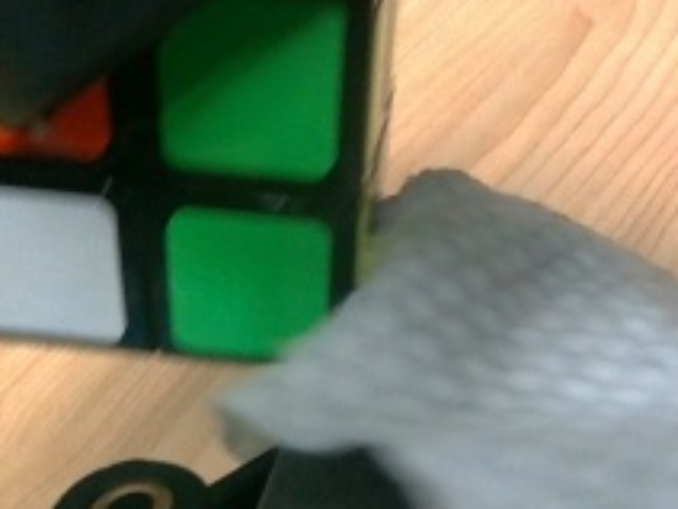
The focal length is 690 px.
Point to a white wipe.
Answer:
(580, 385)

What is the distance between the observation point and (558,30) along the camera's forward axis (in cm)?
28.8

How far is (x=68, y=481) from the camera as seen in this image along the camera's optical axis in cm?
18.1

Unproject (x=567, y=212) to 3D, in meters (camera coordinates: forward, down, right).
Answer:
(0.213, -0.013, 0.072)

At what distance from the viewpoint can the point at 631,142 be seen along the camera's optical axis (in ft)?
0.76

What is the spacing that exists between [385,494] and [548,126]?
0.672 feet

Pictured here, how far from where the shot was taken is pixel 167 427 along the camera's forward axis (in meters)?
0.19

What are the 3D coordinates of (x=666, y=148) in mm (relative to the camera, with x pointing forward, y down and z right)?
(226, -36, 112)

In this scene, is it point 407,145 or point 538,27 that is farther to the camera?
point 538,27

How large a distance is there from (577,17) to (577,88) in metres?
0.06

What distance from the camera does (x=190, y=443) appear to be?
0.18 m

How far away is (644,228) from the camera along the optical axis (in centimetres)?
20.4

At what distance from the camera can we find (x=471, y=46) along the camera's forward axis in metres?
0.29

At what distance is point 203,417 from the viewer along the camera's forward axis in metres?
0.19

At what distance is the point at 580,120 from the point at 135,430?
0.586ft
